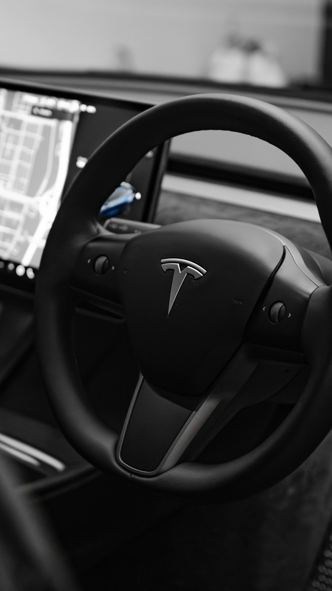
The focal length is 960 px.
<question>Please tell me how long the tesla logo emblem at pixel 180,275 is. Measure in millimetres.</question>
<answer>52 millimeters</answer>
<question>Now find how far the tesla logo emblem at pixel 180,275 is from the airbag cover at pixel 197,300. Measure in millimetres.</question>
<answer>29 millimeters</answer>
<question>More than 230 millimeters wide: is that true of the airbag cover at pixel 197,300? Yes or no?</question>
<answer>no</answer>
<question>How far into the scene is the tesla logo emblem at pixel 180,275, counting from the camera, in millimetres?</question>
<answer>856 millimeters</answer>
